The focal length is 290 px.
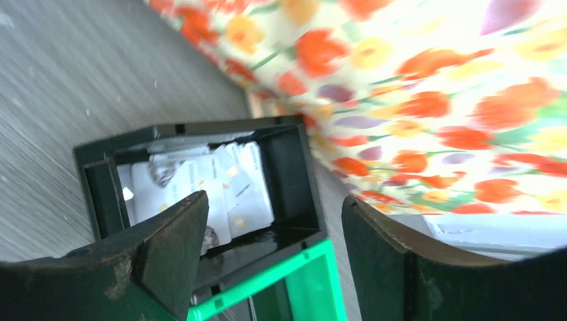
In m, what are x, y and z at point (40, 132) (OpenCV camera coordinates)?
(-0.173, -0.020, 0.204)

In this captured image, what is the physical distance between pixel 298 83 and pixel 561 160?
0.654ft

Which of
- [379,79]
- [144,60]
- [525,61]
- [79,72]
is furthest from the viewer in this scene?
[144,60]

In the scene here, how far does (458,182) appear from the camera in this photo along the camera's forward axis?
267mm

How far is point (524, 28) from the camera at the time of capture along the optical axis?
14.8cm

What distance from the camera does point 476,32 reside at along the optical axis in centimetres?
15.6

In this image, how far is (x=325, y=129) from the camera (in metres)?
0.266

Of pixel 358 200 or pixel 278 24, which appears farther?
pixel 278 24

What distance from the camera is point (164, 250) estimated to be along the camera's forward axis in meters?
0.094

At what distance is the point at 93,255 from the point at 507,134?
0.815ft

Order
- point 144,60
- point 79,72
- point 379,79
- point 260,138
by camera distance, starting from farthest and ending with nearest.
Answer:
point 260,138 > point 144,60 > point 79,72 > point 379,79

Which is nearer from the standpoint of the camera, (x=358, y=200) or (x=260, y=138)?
(x=358, y=200)

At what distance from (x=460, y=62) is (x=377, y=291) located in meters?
0.145

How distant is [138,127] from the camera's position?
249mm

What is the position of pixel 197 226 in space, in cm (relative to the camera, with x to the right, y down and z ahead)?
(-3.9, 3.0, 13.1)

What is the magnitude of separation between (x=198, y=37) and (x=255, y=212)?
6.51 inches

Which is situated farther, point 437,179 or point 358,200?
point 437,179

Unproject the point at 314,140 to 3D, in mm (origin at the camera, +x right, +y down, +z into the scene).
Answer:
(31, -20, 300)

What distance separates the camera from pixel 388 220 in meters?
0.104

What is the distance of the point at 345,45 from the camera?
0.187 m

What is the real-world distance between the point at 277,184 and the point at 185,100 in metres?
0.122

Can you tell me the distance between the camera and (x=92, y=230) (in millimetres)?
216

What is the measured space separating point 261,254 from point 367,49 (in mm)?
169
